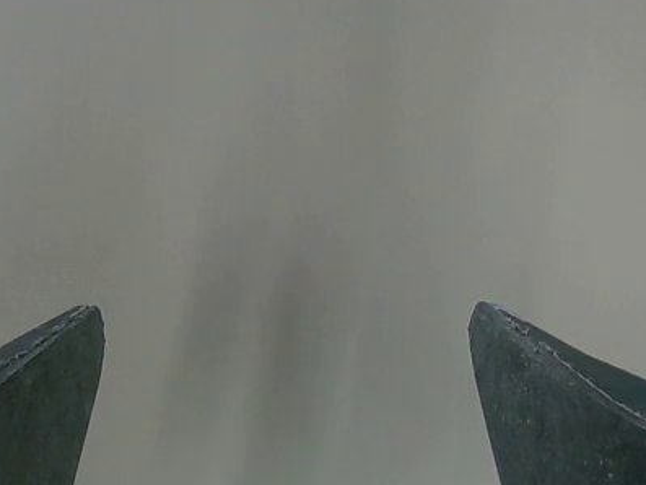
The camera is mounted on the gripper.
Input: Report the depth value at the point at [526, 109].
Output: 29.1 cm
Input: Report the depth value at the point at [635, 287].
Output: 27.2 cm
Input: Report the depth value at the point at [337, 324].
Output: 27.7 cm
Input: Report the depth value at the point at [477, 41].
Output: 29.9 cm
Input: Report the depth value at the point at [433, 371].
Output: 27.0 cm
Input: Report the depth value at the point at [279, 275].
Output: 28.3 cm
